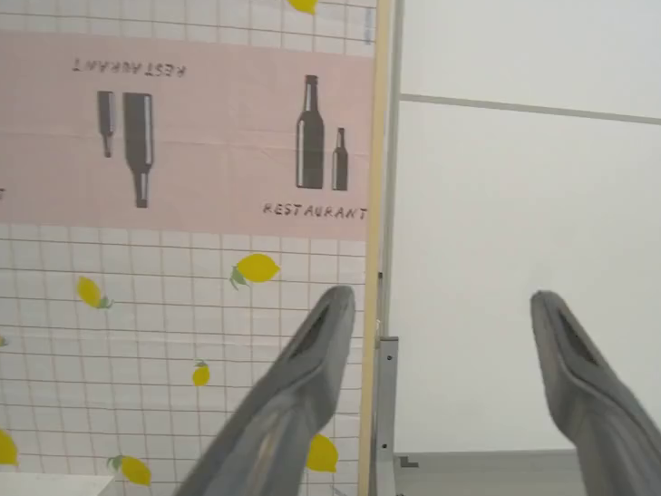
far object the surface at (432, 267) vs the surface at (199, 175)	The surface at (432, 267).
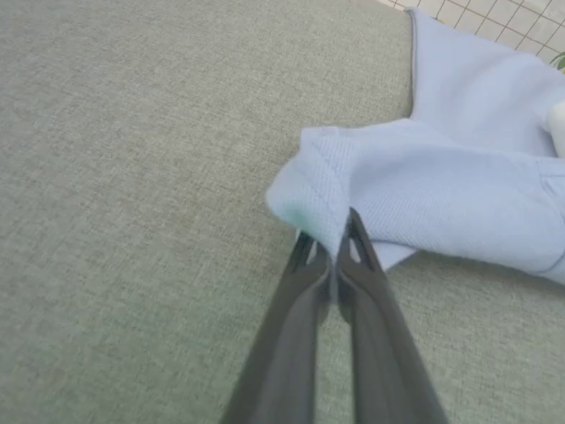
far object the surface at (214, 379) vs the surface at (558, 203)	The surface at (558, 203).
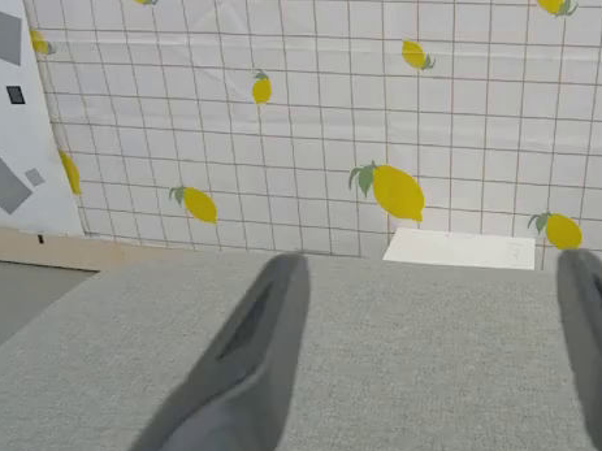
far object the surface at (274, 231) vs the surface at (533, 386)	The surface at (274, 231).
